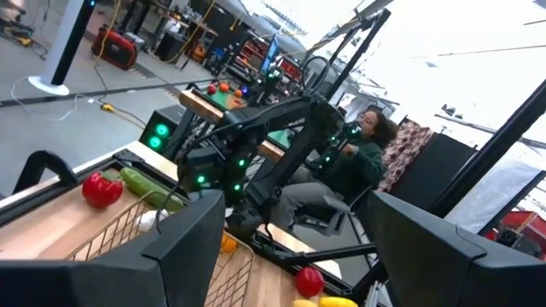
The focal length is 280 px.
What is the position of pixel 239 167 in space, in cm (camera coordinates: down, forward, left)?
(2.7, 52.3, 6.2)

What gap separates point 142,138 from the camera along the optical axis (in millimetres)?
2215

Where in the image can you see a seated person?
[347,163]

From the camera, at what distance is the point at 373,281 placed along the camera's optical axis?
28.73 inches

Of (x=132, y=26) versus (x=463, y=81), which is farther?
(x=132, y=26)

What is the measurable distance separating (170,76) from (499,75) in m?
4.854

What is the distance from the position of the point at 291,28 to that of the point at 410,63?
196.7 cm

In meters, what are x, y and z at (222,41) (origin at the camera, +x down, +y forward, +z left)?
(-1.984, 4.980, 0.896)

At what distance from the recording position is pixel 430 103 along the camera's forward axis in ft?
14.193

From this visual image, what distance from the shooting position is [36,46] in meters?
3.023

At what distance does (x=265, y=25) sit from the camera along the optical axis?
4.685 meters

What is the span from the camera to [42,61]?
9.274ft

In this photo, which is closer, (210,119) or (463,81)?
(210,119)

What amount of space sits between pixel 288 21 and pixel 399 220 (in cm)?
497.7

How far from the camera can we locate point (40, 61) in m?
2.803

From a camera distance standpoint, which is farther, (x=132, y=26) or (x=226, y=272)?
(x=132, y=26)

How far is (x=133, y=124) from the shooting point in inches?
111.39

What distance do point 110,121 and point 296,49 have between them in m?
3.146
